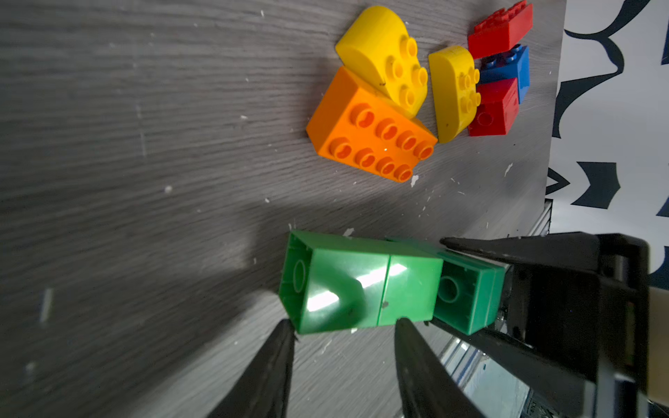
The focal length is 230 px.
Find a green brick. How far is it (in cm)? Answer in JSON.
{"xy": [351, 282], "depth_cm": 9.6}
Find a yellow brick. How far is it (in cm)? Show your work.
Location: (377, 49)
Opposite edges: (351, 25), (426, 84)
Size in the image = √((426 - 351)² + (84 - 25)²) = 95 px
True size ≈ 5.0 cm
Distance from the camera = focal length · true size / size in the image = 230 · 5.0 / 95 = 12.1 cm
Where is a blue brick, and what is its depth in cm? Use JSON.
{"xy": [505, 66], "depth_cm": 21.1}
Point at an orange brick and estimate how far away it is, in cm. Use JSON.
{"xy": [361, 132], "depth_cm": 10.1}
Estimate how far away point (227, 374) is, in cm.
10.1
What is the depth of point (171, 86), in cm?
7.6
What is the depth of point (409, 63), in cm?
12.6
